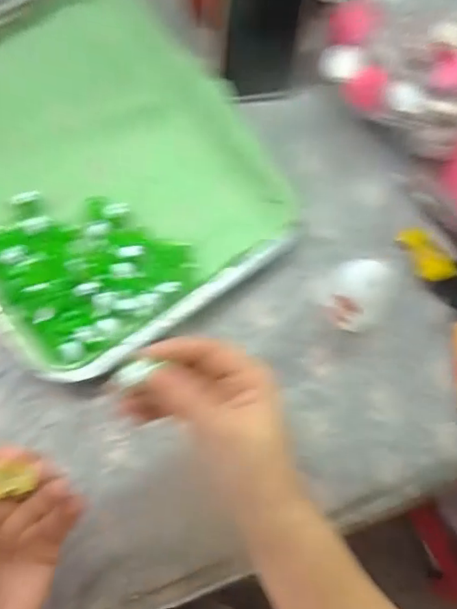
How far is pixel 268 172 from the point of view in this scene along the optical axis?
0.459 metres

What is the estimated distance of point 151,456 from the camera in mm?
368

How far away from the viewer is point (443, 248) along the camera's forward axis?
0.449 m

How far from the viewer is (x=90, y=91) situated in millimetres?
449

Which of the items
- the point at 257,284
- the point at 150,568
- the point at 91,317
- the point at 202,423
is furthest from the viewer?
the point at 257,284

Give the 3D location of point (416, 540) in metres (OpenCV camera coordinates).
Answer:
(0.347, 0.439, 0.961)

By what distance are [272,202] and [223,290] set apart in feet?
0.305

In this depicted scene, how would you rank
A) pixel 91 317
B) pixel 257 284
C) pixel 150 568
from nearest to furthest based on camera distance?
pixel 150 568 → pixel 91 317 → pixel 257 284

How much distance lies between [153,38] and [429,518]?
0.941 meters

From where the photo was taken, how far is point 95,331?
38.4 cm

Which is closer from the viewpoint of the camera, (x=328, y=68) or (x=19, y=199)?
(x=19, y=199)

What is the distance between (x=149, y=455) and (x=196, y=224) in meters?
0.189

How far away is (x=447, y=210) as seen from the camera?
1.498ft

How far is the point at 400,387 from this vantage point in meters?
0.414

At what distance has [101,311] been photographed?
1.276ft

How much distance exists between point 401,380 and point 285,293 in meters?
0.110

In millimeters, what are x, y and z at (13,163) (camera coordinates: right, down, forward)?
(-166, -107, 416)

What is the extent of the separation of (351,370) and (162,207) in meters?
0.197

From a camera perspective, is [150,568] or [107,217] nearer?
[150,568]

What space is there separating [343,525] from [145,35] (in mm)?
423

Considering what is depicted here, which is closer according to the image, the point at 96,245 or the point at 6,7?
the point at 96,245

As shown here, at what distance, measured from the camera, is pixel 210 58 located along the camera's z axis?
47.0 cm

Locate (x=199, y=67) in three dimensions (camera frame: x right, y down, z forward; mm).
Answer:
(-26, -190, 467)
